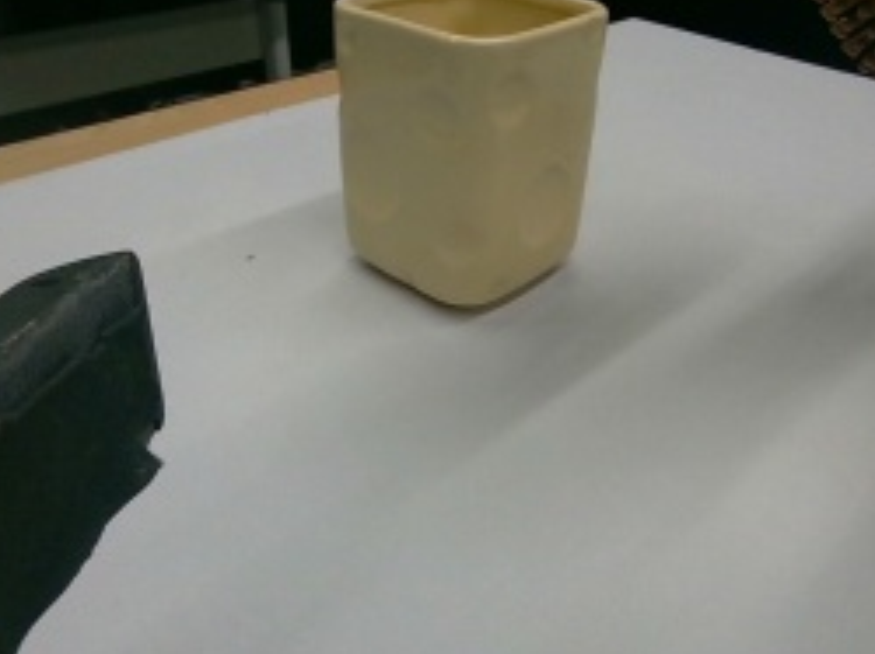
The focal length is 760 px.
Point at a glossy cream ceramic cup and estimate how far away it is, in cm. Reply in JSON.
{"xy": [467, 50], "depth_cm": 24.0}
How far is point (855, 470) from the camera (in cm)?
24.3
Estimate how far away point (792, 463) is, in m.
0.244
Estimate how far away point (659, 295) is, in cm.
32.2
